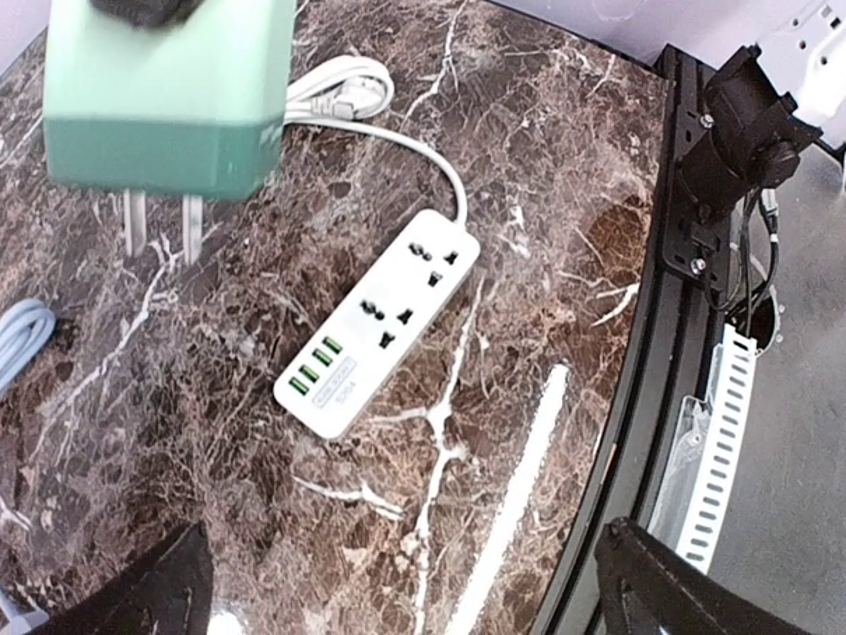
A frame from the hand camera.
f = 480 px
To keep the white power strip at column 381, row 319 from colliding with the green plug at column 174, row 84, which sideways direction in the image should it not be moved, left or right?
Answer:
left
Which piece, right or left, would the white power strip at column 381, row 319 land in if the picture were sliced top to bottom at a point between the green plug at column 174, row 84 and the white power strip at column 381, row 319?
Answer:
right
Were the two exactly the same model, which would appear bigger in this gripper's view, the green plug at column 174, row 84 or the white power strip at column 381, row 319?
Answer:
the green plug
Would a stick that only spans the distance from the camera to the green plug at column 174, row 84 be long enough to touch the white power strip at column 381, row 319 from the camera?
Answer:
no
